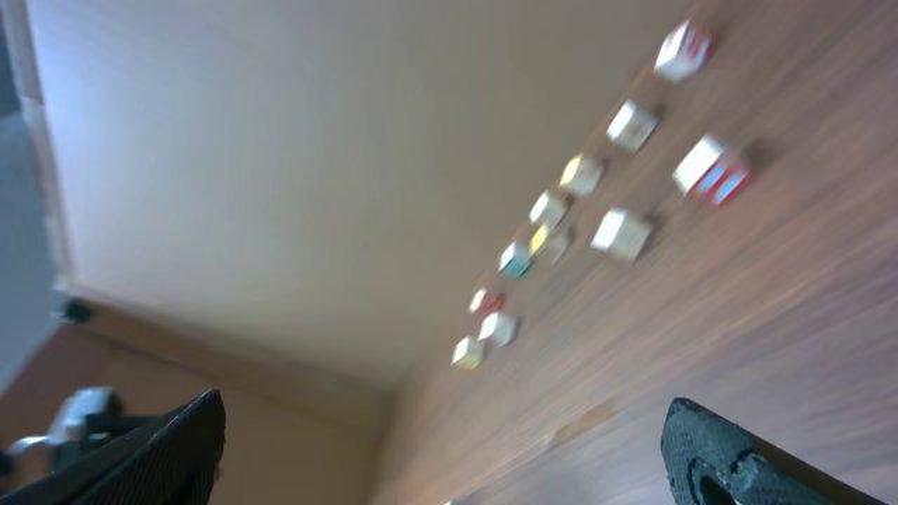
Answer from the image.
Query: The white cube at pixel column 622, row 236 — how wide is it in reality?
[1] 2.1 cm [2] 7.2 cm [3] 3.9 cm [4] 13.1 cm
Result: 3
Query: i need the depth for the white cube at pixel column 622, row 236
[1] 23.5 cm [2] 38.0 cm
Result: 2
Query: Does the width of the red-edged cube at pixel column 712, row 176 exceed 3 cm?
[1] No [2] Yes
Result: 2
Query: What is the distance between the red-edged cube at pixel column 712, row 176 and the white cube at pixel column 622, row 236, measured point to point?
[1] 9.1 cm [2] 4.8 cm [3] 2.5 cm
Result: 1
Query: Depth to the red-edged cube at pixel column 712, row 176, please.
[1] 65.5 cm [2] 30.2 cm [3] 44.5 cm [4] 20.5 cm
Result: 2
